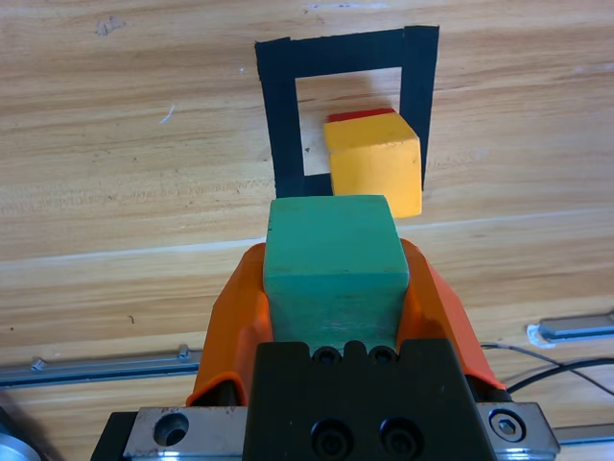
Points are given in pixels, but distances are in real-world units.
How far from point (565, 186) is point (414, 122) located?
12.5cm

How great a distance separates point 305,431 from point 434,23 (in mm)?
219

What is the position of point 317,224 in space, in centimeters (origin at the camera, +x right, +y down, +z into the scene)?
(0.4, -0.3, 12.2)

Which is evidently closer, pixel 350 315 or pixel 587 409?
pixel 350 315

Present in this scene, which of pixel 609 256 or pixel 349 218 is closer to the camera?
pixel 349 218

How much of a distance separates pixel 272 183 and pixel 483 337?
247 millimetres

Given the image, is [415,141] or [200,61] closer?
[415,141]

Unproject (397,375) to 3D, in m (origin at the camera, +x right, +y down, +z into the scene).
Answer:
(0.018, 0.027, 0.073)

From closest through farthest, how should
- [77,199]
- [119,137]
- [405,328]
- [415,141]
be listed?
[405,328] → [415,141] → [119,137] → [77,199]

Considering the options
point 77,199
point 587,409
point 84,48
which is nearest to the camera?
point 84,48

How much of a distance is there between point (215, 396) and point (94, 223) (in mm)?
230

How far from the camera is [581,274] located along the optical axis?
312mm

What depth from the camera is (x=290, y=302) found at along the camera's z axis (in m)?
0.112

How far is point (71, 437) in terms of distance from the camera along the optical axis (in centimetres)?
41.7

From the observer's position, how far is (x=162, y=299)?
0.310 meters

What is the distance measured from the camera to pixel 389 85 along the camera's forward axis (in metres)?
0.224

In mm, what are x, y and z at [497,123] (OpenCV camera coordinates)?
(122, -70, 239)

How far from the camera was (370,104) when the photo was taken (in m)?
0.230

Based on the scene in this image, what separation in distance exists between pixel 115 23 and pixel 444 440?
239 millimetres

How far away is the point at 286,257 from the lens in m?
0.111

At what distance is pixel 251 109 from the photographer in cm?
22.9

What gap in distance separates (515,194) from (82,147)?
0.965ft

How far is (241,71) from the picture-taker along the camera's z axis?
0.217 meters
